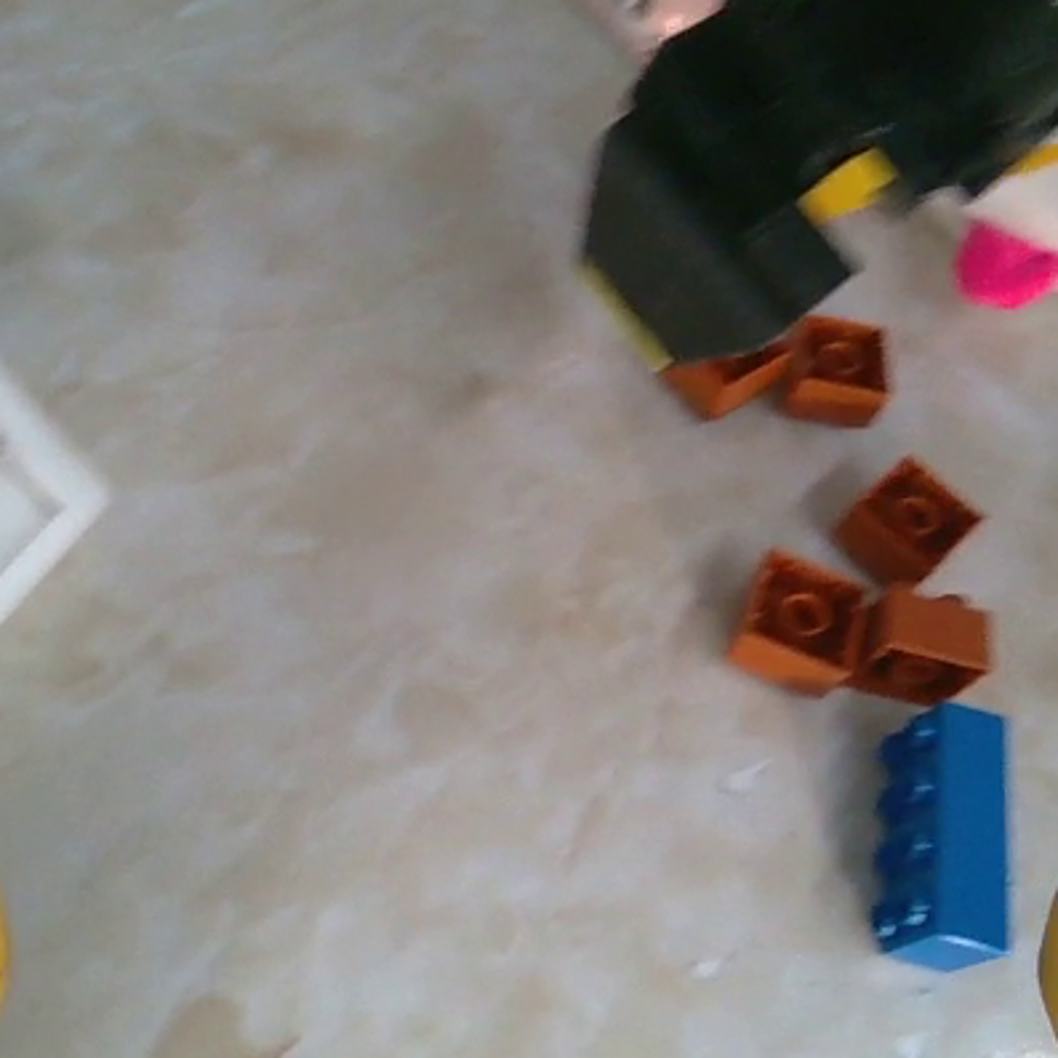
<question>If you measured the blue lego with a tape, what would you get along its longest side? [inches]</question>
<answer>2.7</answer>
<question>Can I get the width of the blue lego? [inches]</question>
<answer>1.2</answer>
